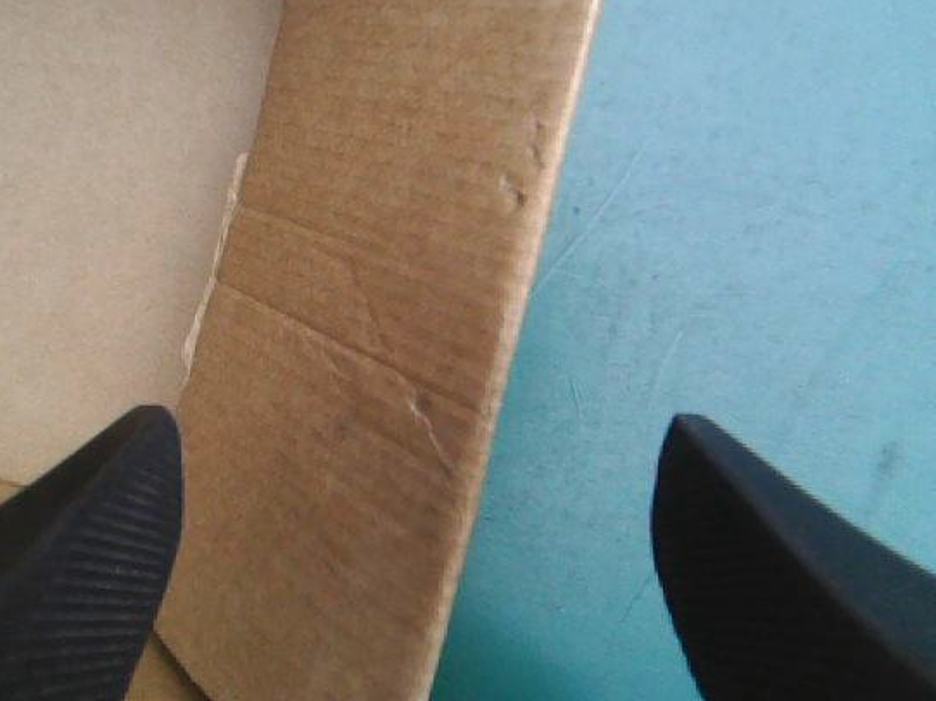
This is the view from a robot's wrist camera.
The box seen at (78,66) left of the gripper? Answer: yes
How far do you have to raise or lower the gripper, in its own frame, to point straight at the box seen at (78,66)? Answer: up by 3.3 centimetres
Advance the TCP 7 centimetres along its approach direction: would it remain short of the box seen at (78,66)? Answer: yes
